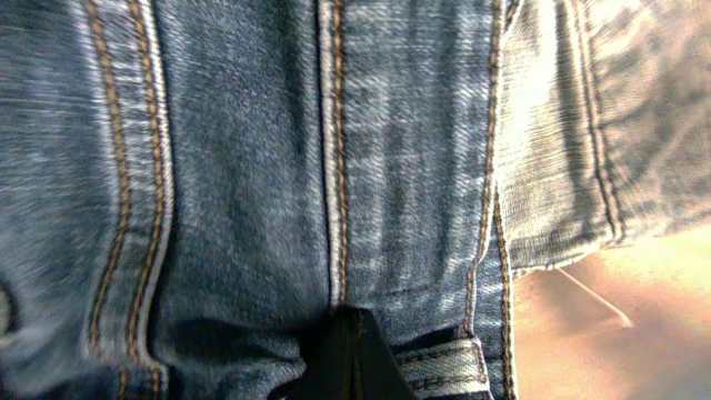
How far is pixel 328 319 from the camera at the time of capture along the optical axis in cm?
9.1

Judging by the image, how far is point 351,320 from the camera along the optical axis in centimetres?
8.5

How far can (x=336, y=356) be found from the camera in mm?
68

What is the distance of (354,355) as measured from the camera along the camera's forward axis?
0.226ft

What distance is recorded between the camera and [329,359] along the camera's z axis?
67 millimetres
